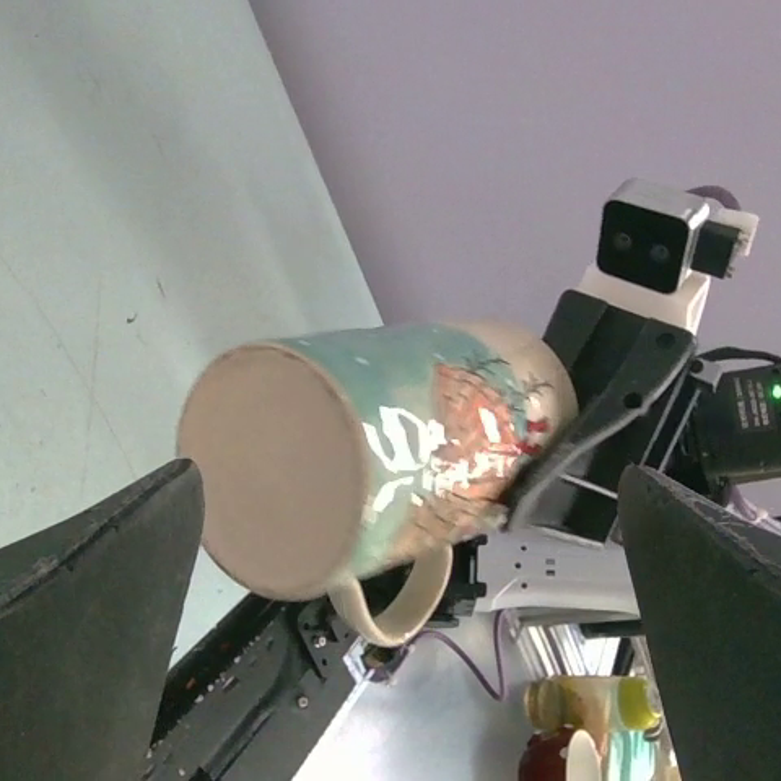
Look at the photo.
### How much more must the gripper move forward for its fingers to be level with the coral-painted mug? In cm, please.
3

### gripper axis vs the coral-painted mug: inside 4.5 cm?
yes

